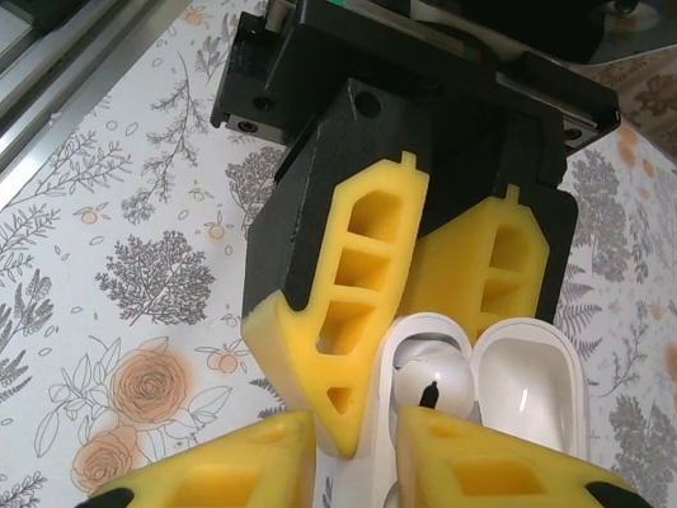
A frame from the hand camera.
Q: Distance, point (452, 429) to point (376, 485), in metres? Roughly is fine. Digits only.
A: 0.02
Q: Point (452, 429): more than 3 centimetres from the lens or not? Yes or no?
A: Yes.
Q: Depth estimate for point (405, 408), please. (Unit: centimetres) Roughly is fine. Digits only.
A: 9
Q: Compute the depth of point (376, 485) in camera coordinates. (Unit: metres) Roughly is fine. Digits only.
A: 0.09
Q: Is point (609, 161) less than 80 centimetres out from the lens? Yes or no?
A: Yes.
